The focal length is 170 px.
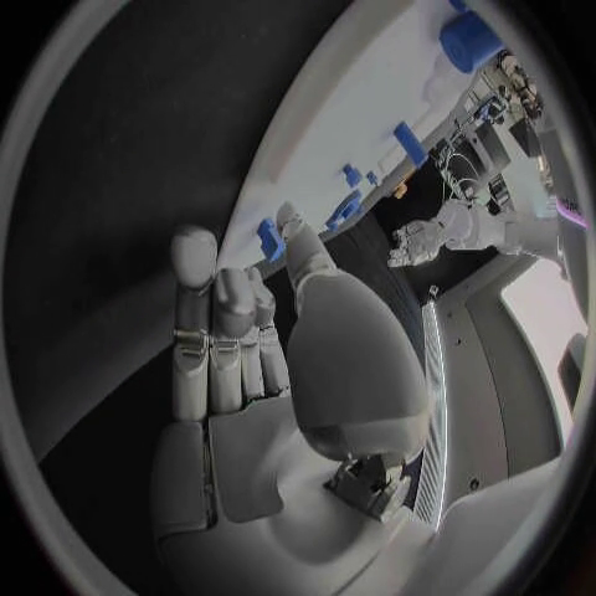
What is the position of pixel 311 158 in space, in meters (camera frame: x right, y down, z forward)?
(0.011, -0.068, 0.088)

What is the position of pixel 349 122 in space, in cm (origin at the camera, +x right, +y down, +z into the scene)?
(3.4, -8.4, 7.5)

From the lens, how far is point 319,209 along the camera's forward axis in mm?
210

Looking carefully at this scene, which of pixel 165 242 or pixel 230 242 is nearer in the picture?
pixel 165 242

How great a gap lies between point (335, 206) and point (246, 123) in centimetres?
21.9

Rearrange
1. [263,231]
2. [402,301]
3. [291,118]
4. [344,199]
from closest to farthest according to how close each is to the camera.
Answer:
[291,118] → [263,231] → [344,199] → [402,301]

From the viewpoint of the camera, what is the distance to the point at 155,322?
0.453ft

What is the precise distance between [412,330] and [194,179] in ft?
8.20

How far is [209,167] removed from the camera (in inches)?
2.64

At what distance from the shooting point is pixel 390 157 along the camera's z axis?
0.19 meters

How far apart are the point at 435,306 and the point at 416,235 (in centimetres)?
298.4

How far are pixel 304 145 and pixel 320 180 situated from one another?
5.9 centimetres

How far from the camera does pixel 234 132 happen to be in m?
0.06

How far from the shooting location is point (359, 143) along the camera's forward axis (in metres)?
0.11

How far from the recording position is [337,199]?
0.730 feet

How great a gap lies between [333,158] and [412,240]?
387mm

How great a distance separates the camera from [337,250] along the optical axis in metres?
1.30

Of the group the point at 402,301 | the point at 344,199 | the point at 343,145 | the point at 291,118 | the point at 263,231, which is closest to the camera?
the point at 291,118

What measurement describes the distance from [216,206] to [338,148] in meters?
0.09

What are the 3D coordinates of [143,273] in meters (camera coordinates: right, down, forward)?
(-0.097, -0.013, 0.082)

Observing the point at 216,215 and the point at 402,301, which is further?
the point at 402,301

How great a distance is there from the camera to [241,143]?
0.226 ft

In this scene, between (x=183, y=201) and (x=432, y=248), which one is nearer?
(x=183, y=201)
